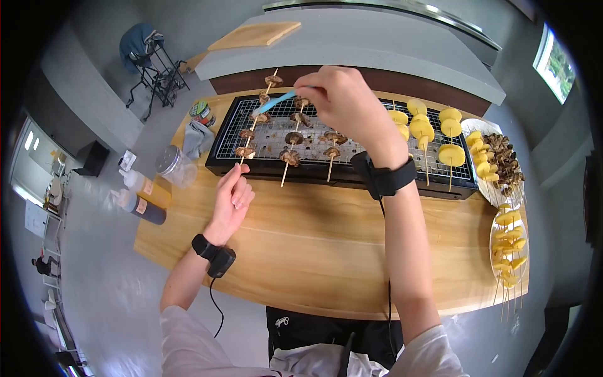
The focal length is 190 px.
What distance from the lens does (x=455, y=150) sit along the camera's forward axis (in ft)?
0.911

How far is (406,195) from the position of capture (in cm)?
20.8

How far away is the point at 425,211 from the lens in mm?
354

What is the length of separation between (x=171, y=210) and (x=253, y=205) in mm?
252

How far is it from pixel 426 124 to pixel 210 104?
65.3 centimetres

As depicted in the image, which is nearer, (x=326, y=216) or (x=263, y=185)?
(x=326, y=216)

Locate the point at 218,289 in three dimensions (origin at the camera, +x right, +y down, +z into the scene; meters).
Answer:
(-0.183, 0.198, 0.351)

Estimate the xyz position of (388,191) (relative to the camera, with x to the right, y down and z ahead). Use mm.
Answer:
(96, -6, 206)

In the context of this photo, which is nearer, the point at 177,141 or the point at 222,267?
the point at 222,267

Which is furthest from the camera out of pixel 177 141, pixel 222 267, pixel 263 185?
pixel 177 141

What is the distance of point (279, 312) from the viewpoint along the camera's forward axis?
1.617 ft

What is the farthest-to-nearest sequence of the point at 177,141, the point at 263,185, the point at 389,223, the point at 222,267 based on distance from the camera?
the point at 177,141, the point at 263,185, the point at 222,267, the point at 389,223

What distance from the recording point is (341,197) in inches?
15.18

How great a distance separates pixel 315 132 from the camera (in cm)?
44.4

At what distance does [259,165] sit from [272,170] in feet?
0.099

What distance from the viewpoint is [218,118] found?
0.562m

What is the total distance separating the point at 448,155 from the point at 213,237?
49.0 centimetres

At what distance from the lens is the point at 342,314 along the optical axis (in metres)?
0.303

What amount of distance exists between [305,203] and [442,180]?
28.0 cm

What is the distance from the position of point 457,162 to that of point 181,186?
66.3cm

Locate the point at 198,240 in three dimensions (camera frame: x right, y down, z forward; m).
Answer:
(-0.205, 0.084, 0.333)

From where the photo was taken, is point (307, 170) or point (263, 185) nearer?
point (307, 170)

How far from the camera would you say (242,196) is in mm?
346
